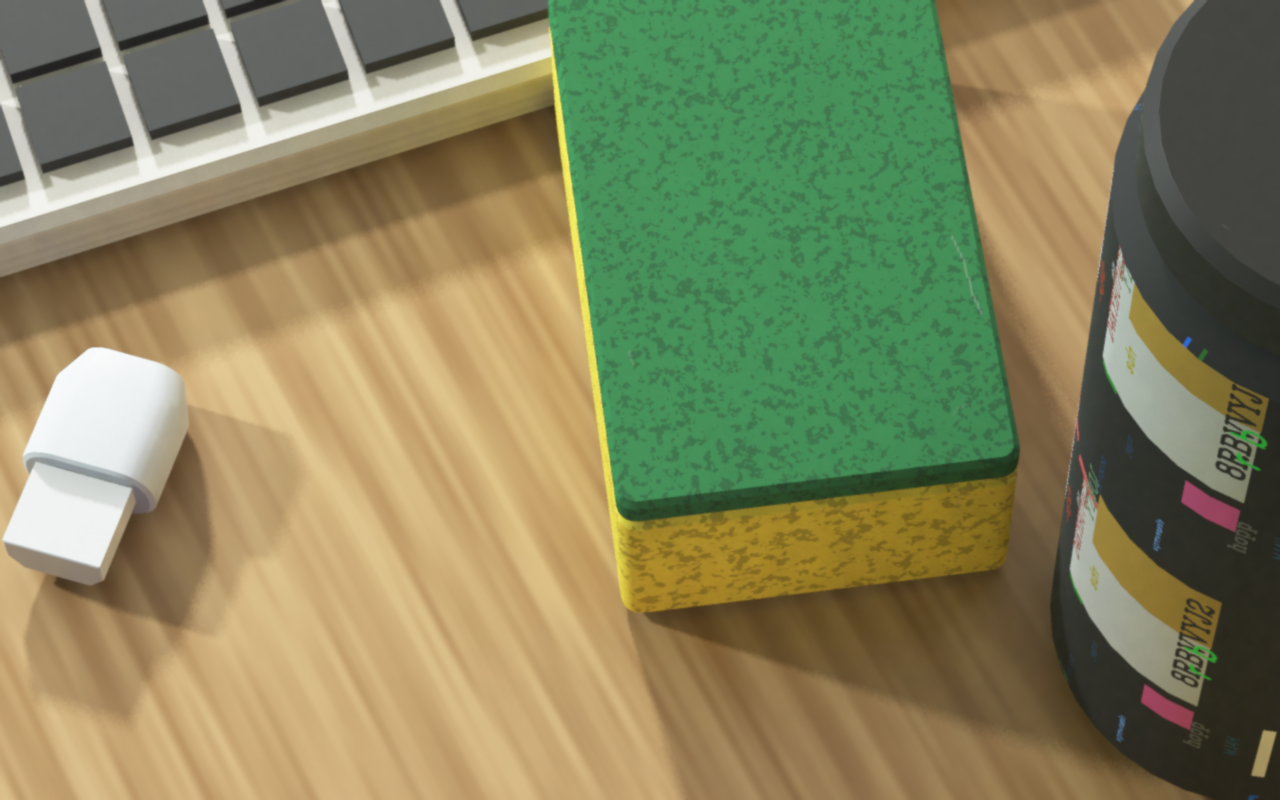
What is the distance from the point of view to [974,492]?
65.6 centimetres

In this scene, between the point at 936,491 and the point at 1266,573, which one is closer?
the point at 1266,573

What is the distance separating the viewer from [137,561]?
687 millimetres

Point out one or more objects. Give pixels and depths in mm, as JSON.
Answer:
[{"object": "plug", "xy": [96, 462], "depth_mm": 680}]

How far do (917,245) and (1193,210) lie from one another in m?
0.133

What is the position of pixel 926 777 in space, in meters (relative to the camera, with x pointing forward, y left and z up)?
(0.666, -0.045, -0.060)

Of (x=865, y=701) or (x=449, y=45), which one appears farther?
(x=449, y=45)

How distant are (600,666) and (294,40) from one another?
0.122 meters

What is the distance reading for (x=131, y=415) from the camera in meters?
0.684

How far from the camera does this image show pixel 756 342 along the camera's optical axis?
65.9 cm

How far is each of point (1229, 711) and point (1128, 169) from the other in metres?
0.105

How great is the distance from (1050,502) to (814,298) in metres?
0.058

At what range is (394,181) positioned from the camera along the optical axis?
2.364ft

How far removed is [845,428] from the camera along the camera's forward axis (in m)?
0.651

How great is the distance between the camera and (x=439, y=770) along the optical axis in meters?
0.669

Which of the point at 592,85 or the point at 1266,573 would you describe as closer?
the point at 1266,573

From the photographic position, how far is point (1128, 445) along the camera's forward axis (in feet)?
1.921

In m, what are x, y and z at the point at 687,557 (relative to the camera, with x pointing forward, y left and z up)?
(0.663, -0.007, -0.025)
